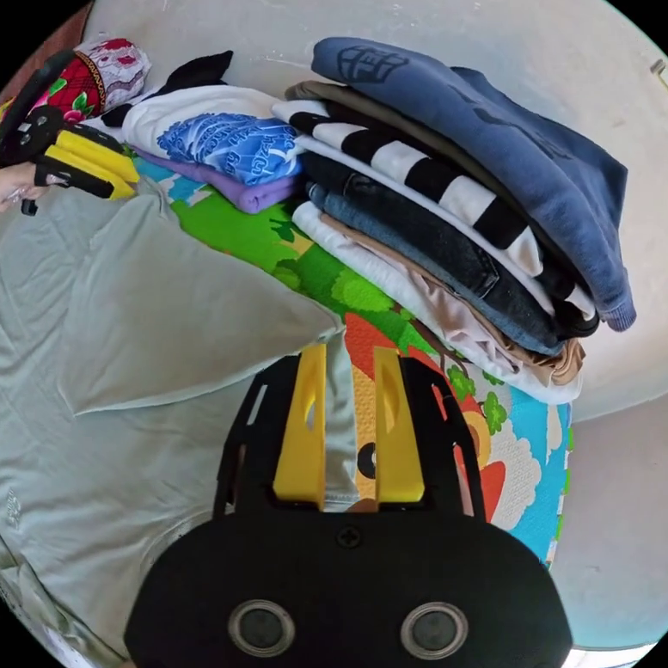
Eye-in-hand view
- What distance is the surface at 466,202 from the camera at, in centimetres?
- Maybe 19.4 centimetres.
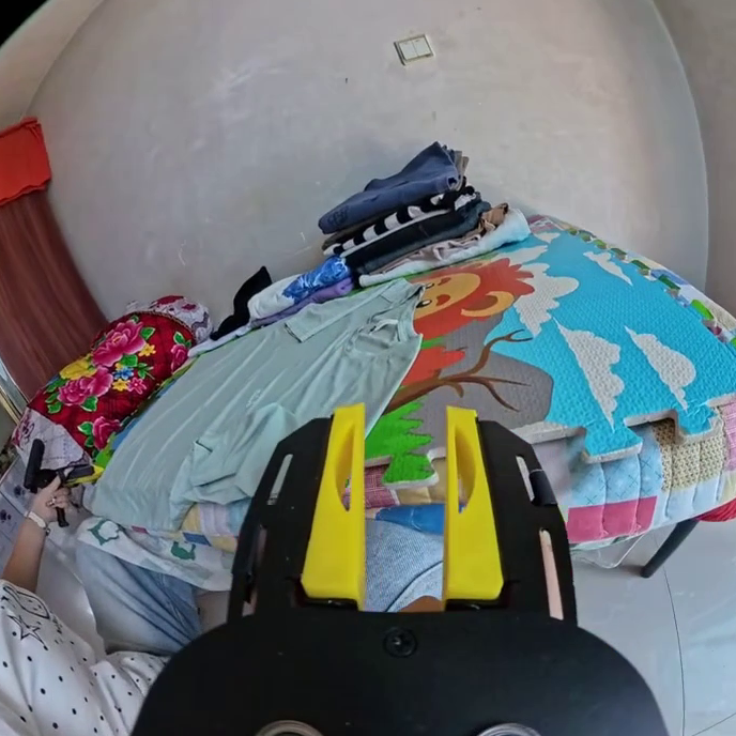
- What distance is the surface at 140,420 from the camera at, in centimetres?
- Maybe 95.9 centimetres.
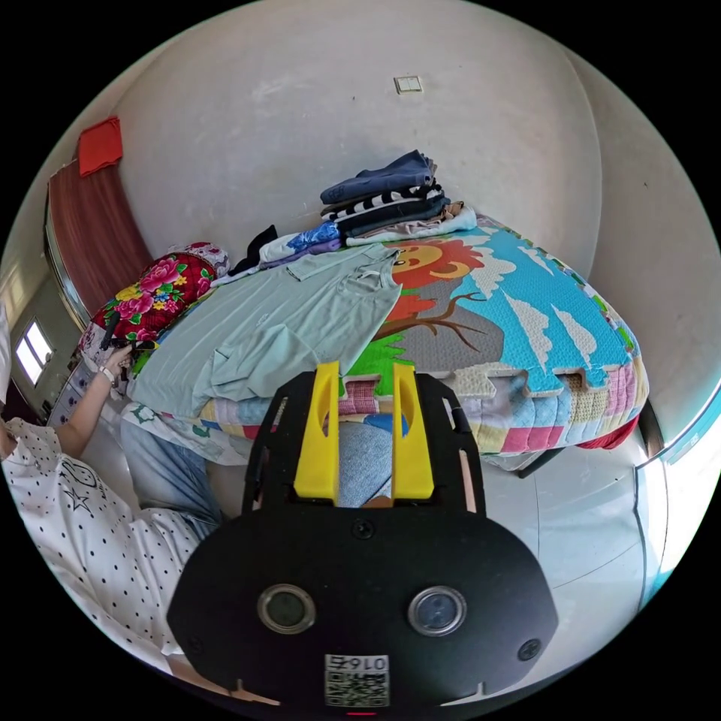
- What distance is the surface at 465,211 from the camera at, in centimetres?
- Maybe 65.2 centimetres.
